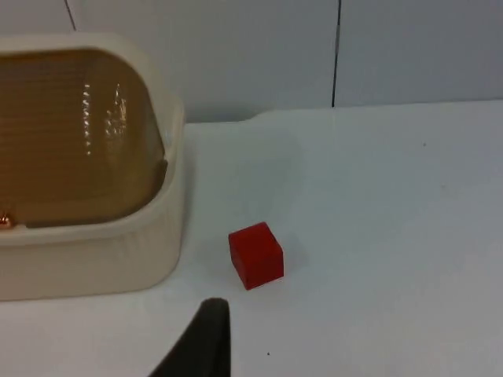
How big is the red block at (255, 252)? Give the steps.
Actual size ≈ 6.9 cm
Endpoints: (246, 227), (267, 282)
Size in the image = √((267 − 246)² + (282 − 227)²) = 59 px
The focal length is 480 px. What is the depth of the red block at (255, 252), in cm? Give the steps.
Depth = focal length × actual size ÷ size in the image = 480 × 6.9 ÷ 59 = 56.1 cm
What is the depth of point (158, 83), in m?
0.530
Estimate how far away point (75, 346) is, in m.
0.522
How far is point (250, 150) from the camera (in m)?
0.747
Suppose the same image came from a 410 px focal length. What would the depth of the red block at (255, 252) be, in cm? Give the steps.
Depth = focal length × actual size ÷ size in the image = 410 × 6.9 ÷ 59 = 47.9 cm
